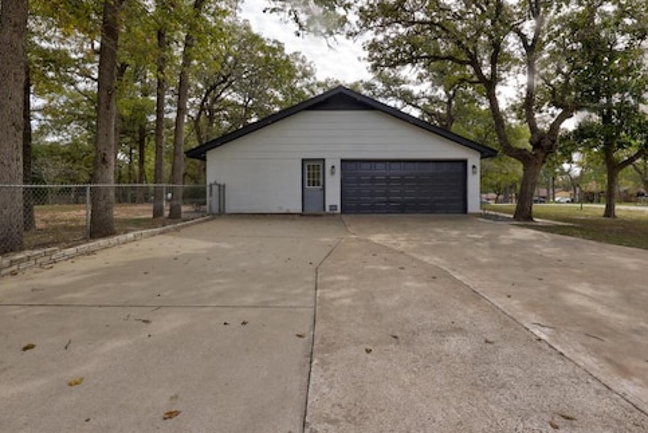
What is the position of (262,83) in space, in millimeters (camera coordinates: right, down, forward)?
(-3824, -8353, 21176)

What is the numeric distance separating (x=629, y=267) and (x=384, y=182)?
29.9 feet

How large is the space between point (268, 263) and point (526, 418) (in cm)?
417

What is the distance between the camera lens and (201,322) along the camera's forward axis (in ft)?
10.8

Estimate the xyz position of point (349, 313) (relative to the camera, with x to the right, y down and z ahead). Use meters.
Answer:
(0.26, 0.94, 3.50)

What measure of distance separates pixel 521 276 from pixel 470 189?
965 centimetres

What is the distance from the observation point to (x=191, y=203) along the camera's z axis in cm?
1348

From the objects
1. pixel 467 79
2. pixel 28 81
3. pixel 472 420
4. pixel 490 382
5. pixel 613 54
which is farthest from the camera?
pixel 467 79

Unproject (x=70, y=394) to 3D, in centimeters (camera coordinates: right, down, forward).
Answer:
(-152, 106, 223)

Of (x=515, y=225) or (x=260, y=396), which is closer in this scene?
(x=260, y=396)

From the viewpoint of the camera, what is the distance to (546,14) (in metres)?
10.5

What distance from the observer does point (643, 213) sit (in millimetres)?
18365

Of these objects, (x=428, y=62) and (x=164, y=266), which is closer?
(x=164, y=266)

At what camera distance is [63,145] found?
98.1 feet

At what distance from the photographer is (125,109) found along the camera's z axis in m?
15.1

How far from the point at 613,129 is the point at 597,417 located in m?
15.9

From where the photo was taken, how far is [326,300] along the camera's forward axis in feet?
12.6

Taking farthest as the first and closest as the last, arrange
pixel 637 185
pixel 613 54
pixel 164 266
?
pixel 637 185 → pixel 613 54 → pixel 164 266

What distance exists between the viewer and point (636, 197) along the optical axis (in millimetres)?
52063

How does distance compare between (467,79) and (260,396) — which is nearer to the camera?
(260,396)

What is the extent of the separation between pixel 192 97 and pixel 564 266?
22.8 metres

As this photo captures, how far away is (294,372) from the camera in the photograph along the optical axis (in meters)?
2.46

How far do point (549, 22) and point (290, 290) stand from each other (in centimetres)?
1291
